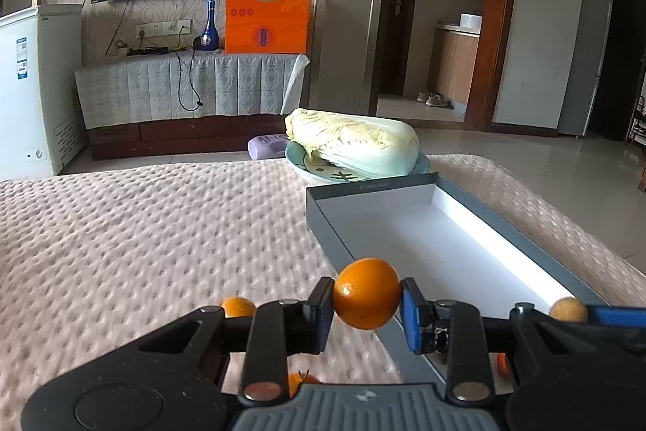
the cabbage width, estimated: 0.075 metres
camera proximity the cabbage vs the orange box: the cabbage
